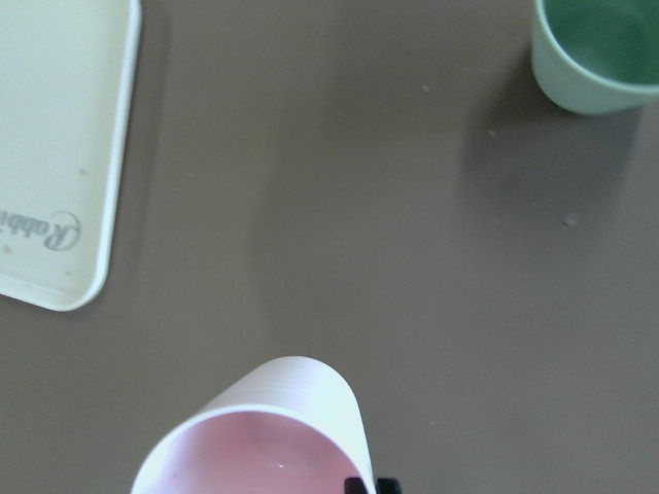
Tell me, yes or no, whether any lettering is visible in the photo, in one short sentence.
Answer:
Yes, there is some lettering visible.
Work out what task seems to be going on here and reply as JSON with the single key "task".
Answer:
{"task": "handling or moving cups on a table"}
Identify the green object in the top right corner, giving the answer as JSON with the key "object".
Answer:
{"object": "cup"}
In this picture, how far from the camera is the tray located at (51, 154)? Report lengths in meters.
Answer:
0.31 m
